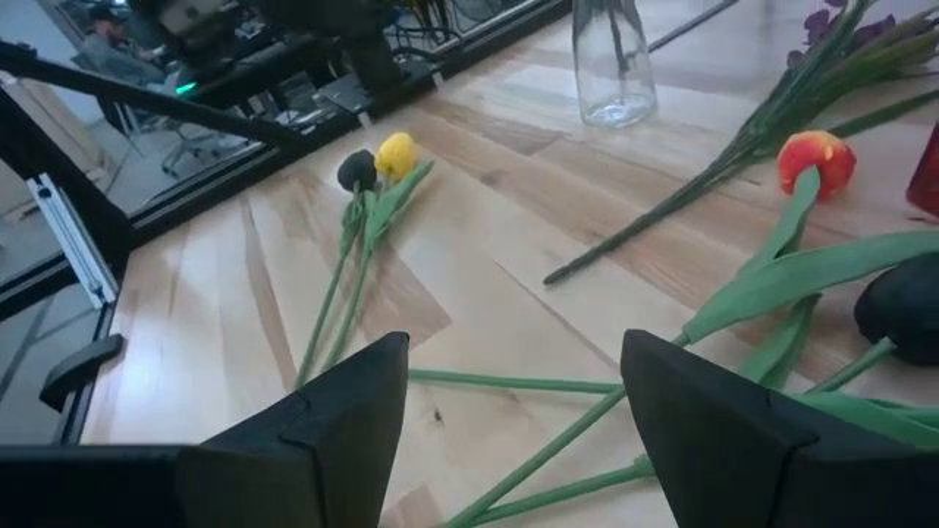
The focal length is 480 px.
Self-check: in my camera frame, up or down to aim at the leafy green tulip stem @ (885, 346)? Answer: down
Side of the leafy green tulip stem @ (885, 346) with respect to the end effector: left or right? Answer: right
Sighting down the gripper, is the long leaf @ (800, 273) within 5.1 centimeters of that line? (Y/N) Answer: N
